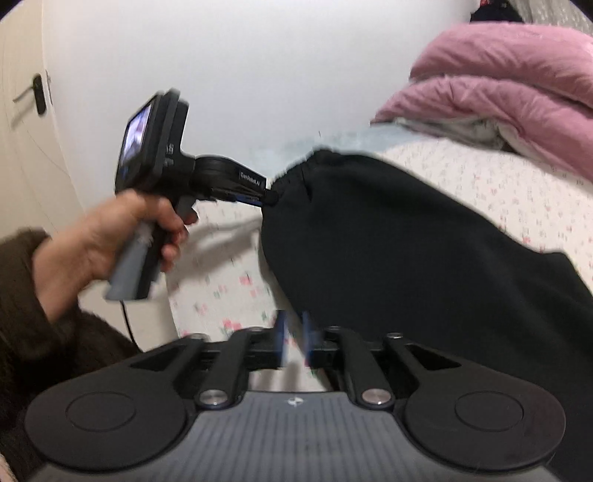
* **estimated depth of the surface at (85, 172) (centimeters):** 108.3
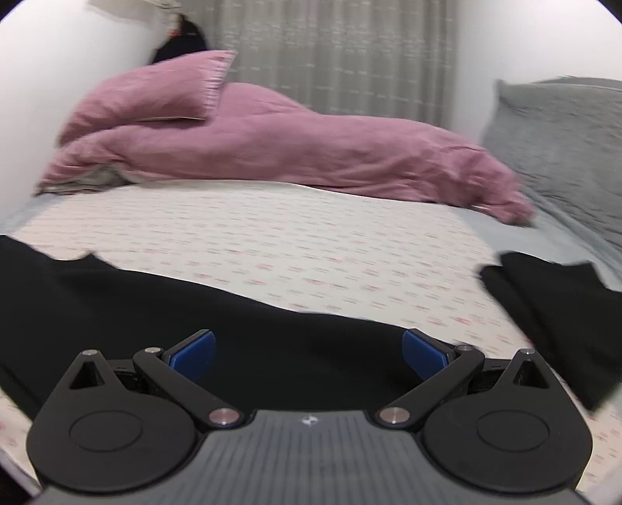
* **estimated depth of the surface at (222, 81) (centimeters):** 78.7
